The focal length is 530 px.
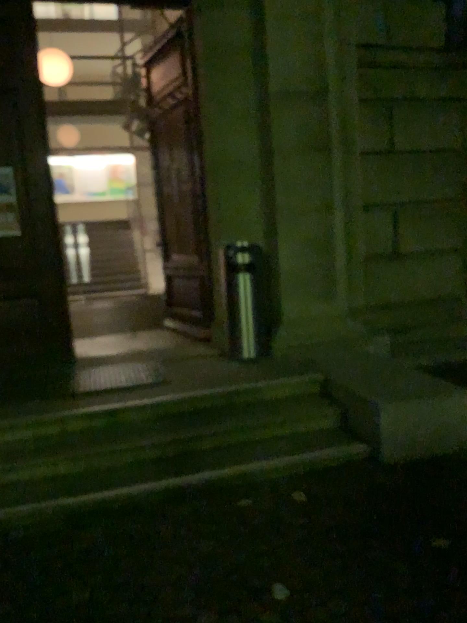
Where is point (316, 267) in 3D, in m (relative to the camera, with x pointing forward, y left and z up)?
(4.88, -0.77, 0.34)

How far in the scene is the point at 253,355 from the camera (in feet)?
15.1

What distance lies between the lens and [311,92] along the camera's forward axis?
4660 mm

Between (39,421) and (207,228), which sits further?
(207,228)

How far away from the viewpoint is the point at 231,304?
461 centimetres

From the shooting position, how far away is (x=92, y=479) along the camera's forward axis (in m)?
3.21

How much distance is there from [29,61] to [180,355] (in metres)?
2.99

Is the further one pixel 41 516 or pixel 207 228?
pixel 207 228

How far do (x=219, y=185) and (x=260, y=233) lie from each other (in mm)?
594

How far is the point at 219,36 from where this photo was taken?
4695mm

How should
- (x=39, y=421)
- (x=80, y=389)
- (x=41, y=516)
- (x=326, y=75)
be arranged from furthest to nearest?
(x=326, y=75), (x=80, y=389), (x=39, y=421), (x=41, y=516)

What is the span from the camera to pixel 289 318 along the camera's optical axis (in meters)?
4.83

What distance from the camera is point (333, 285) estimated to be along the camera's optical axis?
16.2 ft

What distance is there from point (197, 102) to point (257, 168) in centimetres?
80

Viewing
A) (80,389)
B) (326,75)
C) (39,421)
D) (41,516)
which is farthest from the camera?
(326,75)

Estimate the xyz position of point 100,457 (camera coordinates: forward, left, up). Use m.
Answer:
(3.37, 0.85, -0.97)

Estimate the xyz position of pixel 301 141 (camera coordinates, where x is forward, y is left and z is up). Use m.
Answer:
(4.68, -0.61, 1.45)

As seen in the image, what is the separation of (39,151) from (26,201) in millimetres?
494

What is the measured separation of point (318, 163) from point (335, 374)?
1.96 meters

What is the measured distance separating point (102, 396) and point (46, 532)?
3.97 feet

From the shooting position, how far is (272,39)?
457cm

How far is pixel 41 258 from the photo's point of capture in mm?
4996
